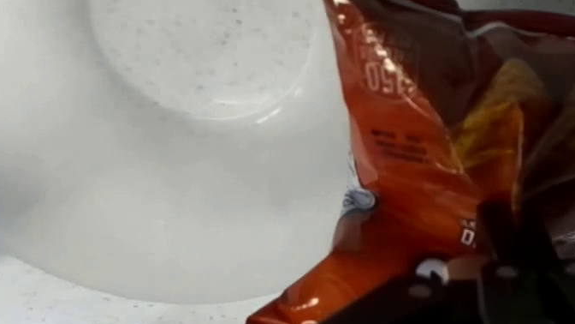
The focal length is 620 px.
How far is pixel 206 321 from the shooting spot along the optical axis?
1.419ft

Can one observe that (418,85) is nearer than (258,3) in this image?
Yes

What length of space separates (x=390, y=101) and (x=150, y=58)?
0.656 feet

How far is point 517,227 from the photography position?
0.138 m

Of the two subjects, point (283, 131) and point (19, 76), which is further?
point (283, 131)

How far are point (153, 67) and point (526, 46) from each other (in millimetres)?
222

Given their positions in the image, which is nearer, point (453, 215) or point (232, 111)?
point (453, 215)

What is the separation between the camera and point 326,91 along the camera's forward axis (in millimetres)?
327

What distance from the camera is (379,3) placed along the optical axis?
5.88 inches

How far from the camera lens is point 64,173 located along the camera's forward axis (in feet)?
1.011

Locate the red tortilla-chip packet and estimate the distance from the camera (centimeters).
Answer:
[472, 124], 14.4 centimeters

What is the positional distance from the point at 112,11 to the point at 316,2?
9.6cm

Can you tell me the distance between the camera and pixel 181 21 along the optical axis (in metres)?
0.315

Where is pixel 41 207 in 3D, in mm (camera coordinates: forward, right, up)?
(295, -106, -20)

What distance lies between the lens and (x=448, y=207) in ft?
0.513

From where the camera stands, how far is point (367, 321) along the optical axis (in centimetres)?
10.9

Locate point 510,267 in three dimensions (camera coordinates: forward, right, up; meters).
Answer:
(0.116, 0.043, -0.021)

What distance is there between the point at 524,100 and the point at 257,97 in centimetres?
21.0
